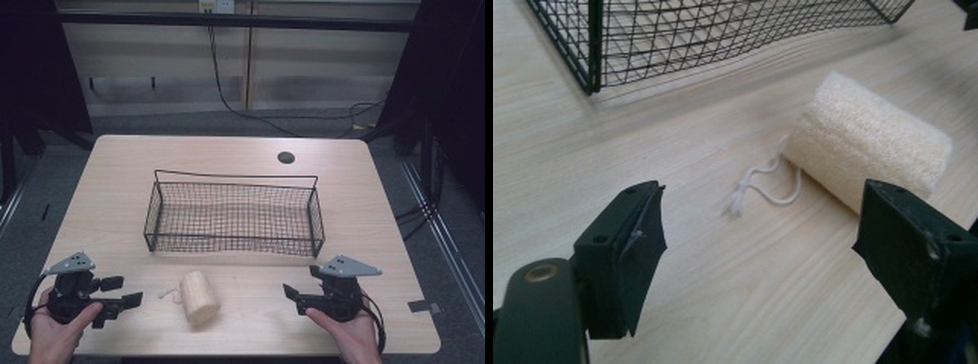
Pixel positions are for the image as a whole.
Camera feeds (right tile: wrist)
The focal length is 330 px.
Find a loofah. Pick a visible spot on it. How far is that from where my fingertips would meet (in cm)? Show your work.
Where the fingertips would meet: pixel (757, 204), depth ≈ 11.4 cm
Loofah: pixel (866, 140), depth ≈ 17.3 cm
Ahead = object depth - fingertip depth = 17.3 - 11.4 = 5.9 cm
Right of the fingertips ≈ 6.3 cm
Down from the fingertips ≈ -3.0 cm
Total distance = √(ahead² + right² + down²) = √(5.9² + 6.3² + (-3.0)²) = 9.1 cm
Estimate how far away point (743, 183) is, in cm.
20.1
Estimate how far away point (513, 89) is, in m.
0.178
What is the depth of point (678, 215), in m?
0.177
